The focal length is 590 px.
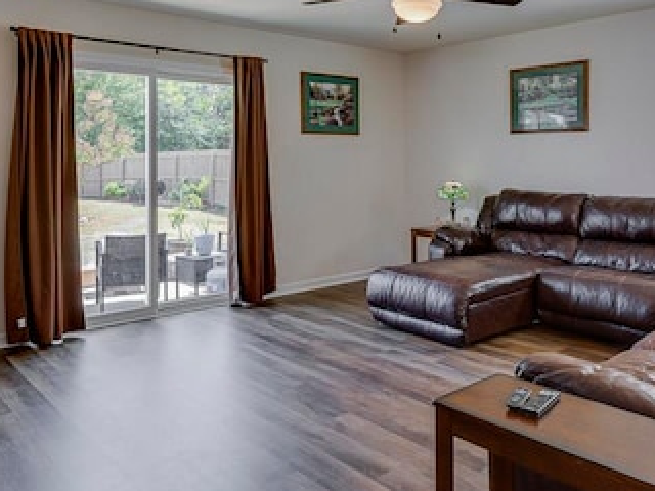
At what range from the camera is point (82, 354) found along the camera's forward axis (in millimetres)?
4064

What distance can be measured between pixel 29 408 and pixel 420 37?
15.2 ft

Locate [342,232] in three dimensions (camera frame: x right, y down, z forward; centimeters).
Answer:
(16, -17, 627)

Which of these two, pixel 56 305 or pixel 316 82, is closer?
pixel 56 305

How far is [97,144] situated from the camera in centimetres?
450

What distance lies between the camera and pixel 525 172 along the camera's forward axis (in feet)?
18.9

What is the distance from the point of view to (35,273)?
165 inches

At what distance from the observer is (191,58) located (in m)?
4.88

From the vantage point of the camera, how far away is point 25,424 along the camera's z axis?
3.04 meters

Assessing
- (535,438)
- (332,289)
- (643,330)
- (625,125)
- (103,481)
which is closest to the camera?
(535,438)

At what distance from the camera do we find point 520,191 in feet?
18.1

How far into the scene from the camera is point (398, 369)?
146 inches

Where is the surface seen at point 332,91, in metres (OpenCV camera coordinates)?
(0.05, -1.60, 5.94)

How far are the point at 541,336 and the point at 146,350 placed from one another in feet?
9.10

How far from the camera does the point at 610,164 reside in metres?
5.13

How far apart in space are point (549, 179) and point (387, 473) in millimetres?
3897

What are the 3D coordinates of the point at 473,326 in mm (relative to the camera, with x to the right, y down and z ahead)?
(992, 525, 4112)

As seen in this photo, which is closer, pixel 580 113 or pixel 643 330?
pixel 643 330

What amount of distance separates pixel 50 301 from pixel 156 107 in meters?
1.69

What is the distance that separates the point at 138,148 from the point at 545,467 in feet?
13.4

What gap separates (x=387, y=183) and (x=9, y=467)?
4816 mm

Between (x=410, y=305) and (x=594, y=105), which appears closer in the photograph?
(x=410, y=305)

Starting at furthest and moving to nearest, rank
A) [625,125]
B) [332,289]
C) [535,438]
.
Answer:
1. [332,289]
2. [625,125]
3. [535,438]
